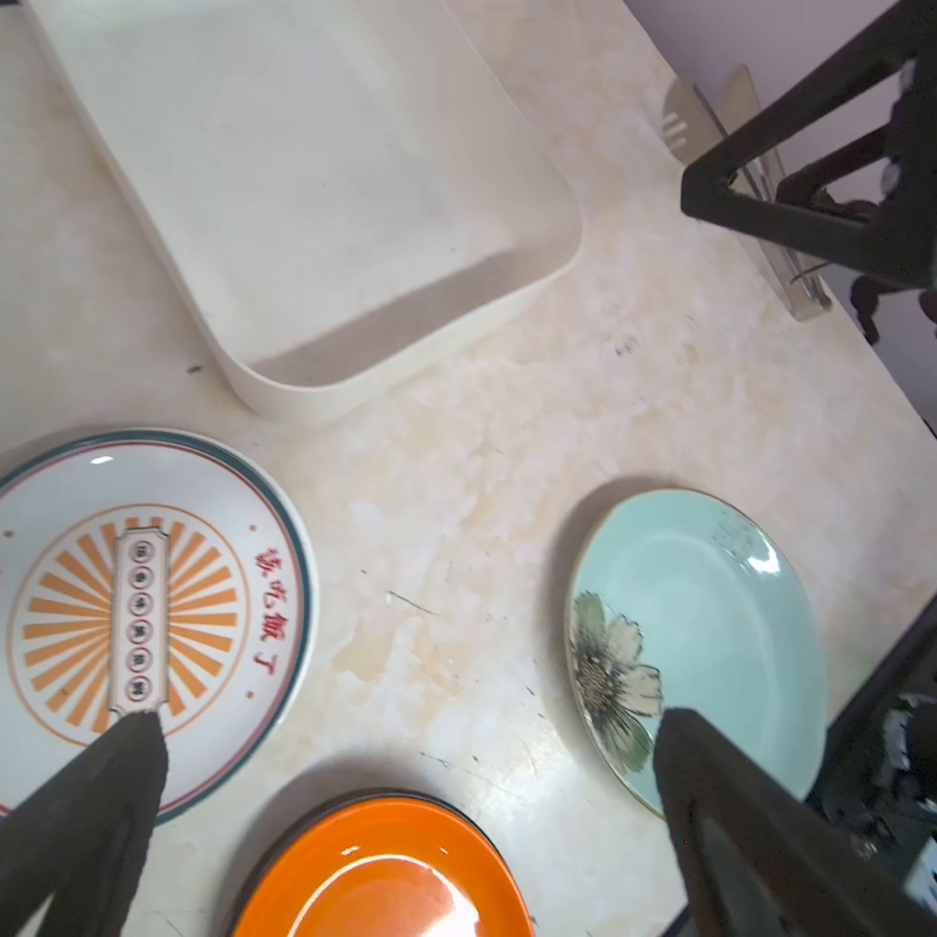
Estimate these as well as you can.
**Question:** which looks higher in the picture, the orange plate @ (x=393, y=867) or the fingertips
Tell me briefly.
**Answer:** The fingertips are higher in the picture.

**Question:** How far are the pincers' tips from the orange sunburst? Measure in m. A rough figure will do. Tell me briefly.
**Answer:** About 0.24 m.

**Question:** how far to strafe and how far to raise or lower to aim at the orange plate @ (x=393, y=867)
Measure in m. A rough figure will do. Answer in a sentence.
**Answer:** 0.00 m to the left and 0.21 m down should do it.

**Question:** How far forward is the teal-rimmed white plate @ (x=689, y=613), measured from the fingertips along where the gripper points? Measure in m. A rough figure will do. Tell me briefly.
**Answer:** Estimated 0.22 m.

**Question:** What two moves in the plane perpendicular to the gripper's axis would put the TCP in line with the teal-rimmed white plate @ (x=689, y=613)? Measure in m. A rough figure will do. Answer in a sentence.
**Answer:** The gripper should go 0.21 m to the right and 0.17 m down.

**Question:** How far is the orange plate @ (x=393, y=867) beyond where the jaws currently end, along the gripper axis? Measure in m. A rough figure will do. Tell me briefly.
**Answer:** About 0.09 m along the axis.

